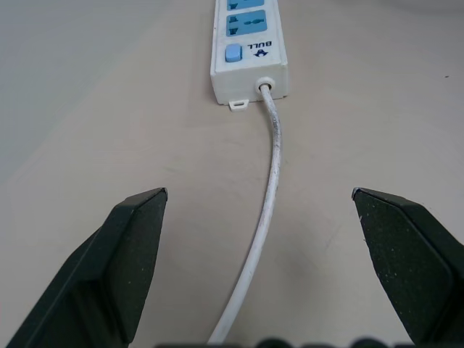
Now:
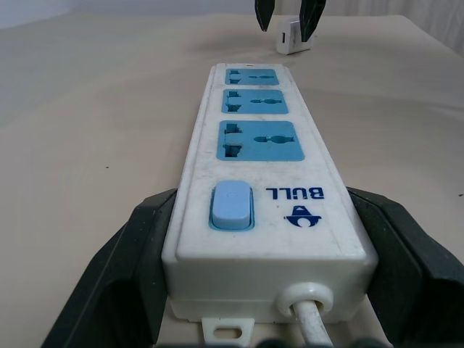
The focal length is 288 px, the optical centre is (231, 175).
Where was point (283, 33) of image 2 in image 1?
out of view
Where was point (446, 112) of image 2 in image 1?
out of view
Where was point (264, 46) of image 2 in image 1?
out of view
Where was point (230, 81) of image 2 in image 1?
out of view
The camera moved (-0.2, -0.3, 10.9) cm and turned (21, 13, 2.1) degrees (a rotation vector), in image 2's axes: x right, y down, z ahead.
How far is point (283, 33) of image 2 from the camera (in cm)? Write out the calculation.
In image 1: out of view, so can't triangulate
Depth by eye ≈ 34.1 cm
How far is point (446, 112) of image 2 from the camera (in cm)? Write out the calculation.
In image 1: out of view, so can't triangulate
Depth by eye ≈ 21.7 cm
